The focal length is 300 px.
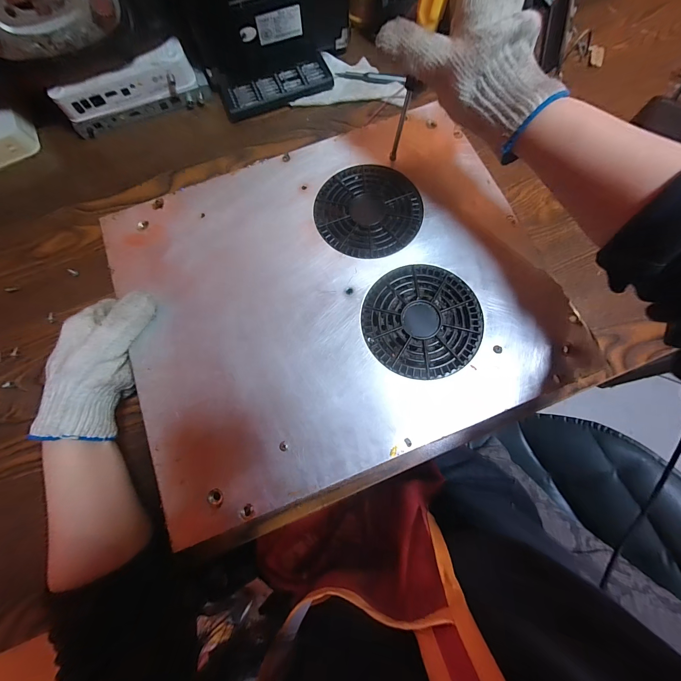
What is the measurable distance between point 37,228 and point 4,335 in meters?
0.172

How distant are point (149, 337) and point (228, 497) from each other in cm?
16.4

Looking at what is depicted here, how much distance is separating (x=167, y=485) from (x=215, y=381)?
94mm

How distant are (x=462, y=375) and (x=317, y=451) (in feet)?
0.477

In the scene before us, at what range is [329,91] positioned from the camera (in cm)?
42.5

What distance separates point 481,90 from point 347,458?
30.1 cm

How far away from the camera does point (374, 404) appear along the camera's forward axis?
0.863ft

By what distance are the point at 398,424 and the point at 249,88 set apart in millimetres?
494

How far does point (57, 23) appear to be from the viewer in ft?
1.020

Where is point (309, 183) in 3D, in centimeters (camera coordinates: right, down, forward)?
(-3.3, -16.7, 31.6)

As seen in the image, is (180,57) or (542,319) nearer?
(542,319)

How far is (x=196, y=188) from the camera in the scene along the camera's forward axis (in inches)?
12.67

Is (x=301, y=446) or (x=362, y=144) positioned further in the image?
(x=362, y=144)

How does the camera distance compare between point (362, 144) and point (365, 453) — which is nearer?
point (365, 453)

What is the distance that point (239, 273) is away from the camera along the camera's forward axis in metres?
0.296

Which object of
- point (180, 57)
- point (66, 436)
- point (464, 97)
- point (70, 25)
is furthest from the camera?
point (180, 57)

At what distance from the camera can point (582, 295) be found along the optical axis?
0.351m

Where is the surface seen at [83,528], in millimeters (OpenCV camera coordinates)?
(-216, 158, 249)

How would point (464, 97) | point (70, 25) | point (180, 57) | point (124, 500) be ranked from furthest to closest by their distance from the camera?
point (180, 57) → point (70, 25) → point (124, 500) → point (464, 97)

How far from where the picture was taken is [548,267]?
37.0cm

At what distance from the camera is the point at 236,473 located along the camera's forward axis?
25.4 centimetres

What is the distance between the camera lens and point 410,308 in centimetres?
28.3

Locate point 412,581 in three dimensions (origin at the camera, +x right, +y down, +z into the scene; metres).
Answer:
(0.050, 0.165, 0.203)
